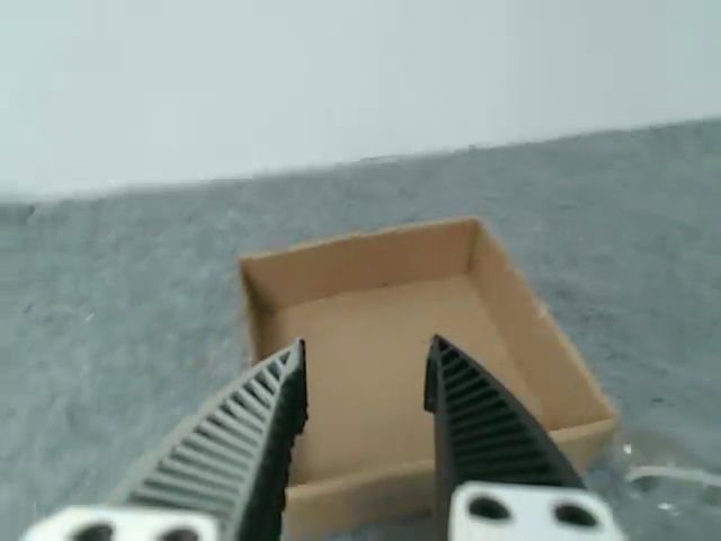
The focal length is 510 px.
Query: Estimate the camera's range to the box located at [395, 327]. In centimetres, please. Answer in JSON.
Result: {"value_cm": 35.3}
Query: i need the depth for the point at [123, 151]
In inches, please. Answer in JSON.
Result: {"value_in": 19.4}
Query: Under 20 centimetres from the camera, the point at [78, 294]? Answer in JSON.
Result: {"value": false}
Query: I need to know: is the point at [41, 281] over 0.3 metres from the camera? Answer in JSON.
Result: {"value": true}
